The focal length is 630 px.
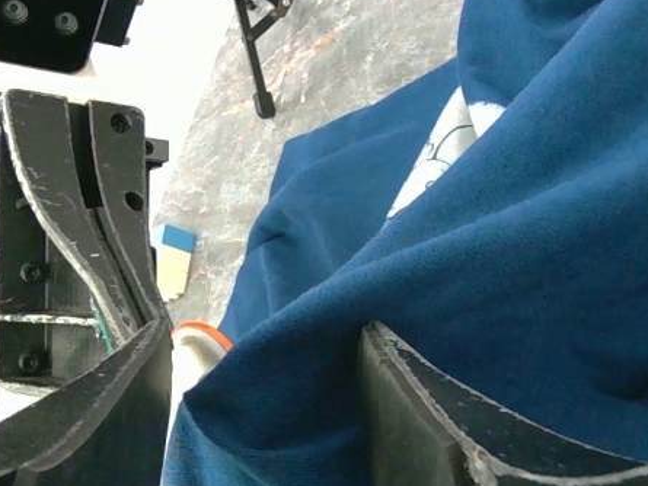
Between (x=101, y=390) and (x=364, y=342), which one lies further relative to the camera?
(x=364, y=342)

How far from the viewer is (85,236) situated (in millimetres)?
184

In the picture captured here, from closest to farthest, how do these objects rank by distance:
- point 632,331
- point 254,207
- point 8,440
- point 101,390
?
point 8,440 < point 101,390 < point 632,331 < point 254,207

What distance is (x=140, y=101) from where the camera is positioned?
2.311 feet

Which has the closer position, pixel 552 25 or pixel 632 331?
pixel 632 331

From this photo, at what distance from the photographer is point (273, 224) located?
0.386 m

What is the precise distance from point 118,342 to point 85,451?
0.092 m

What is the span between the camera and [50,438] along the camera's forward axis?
77 millimetres

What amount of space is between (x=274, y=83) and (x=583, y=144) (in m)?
0.417

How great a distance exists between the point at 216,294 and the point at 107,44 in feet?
0.925

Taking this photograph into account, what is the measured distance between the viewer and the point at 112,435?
0.088 m

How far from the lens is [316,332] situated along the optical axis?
13.8 centimetres

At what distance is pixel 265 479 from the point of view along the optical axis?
0.435 ft

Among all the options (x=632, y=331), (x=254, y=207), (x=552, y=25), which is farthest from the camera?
(x=254, y=207)

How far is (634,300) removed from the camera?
0.172m

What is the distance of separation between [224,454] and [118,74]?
639mm

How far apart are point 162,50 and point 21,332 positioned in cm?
57.5

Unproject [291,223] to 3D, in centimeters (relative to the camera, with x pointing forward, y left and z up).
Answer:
(37.8, 2.0, 1.2)

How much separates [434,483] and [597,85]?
116 mm

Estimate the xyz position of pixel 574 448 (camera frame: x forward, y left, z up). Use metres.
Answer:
(0.077, -0.030, -0.025)

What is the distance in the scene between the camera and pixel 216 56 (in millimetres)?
687

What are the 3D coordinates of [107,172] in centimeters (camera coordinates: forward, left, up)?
(20.8, 7.4, 2.4)

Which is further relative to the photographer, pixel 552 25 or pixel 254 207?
pixel 254 207
